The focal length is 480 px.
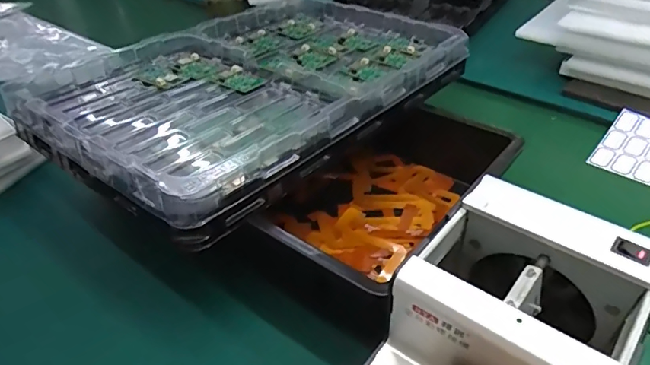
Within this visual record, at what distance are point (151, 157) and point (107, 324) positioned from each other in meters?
0.354

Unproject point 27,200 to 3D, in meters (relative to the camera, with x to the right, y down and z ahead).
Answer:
(-0.388, 0.024, 0.619)

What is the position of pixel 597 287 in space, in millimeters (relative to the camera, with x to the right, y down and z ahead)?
(171, 66, 299)

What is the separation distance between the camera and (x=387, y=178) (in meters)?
0.597

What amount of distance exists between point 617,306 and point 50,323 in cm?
66.9

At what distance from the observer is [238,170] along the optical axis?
0.396 m

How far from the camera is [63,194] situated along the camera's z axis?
623mm

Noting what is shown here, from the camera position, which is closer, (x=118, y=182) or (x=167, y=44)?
(x=118, y=182)

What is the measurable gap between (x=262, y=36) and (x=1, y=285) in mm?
504

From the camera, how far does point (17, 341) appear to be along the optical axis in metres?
0.630

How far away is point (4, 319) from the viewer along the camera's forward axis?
0.612m

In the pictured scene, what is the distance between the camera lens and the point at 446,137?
2.118 feet

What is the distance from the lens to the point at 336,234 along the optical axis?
1.666ft

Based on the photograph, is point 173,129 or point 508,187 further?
point 173,129

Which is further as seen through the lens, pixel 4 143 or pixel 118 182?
pixel 4 143

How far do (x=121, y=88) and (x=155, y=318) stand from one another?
1.053 feet

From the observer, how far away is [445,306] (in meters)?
0.267

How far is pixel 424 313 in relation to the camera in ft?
0.906

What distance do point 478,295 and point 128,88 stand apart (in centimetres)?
51.2

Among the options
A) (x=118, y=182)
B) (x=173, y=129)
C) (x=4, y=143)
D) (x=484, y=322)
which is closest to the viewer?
(x=484, y=322)

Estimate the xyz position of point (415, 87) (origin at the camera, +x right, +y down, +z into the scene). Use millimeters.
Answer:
(107, -111, 570)

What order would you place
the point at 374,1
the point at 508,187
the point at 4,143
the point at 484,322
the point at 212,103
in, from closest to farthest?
the point at 484,322
the point at 508,187
the point at 212,103
the point at 4,143
the point at 374,1

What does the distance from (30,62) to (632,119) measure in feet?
3.911
